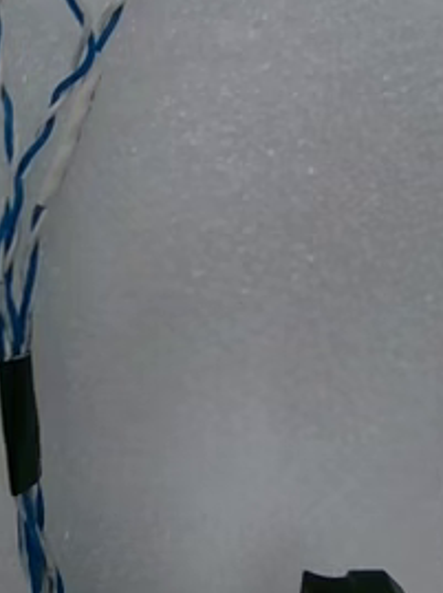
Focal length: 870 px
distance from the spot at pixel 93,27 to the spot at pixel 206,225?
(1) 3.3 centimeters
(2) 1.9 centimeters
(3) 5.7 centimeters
1

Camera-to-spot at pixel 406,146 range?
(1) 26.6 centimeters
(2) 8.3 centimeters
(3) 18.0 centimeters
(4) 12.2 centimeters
4

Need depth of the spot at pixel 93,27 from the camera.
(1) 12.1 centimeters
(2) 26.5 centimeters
1

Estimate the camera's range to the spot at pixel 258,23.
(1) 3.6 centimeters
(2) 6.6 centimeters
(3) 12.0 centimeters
3

